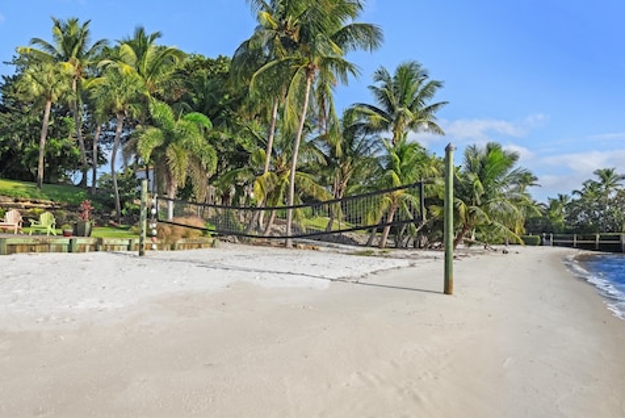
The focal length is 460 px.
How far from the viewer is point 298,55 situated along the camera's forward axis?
61.4 ft

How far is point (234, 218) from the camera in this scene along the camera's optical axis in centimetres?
1926

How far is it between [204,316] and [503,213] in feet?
75.7

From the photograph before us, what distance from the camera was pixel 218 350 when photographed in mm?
3908

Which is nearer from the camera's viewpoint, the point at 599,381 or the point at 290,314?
the point at 599,381

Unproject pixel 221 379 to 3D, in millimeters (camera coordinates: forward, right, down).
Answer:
(3282, -644, 1184)

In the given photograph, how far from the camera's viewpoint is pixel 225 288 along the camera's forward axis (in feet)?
22.7

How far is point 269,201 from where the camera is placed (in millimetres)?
21480

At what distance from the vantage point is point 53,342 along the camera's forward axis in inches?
152

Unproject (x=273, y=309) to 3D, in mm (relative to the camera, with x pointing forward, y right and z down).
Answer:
(5566, -470, 1185)

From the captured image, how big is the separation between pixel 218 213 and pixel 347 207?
21.4 ft

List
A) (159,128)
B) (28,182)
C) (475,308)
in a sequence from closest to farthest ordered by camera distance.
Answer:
1. (475,308)
2. (159,128)
3. (28,182)

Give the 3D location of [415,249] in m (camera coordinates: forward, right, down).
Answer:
(25.86, 5.58, 2.14)

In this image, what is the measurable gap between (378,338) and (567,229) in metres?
62.0

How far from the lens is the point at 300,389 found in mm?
3196

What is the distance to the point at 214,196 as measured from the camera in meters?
27.4

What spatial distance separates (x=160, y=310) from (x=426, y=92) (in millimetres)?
24553

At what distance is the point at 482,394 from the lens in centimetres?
336

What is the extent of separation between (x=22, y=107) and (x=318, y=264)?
123ft

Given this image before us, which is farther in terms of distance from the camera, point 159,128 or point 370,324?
point 159,128

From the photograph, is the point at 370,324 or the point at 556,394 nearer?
the point at 556,394

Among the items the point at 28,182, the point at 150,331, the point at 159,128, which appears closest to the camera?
the point at 150,331

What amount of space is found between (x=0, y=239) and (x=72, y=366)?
8.25m
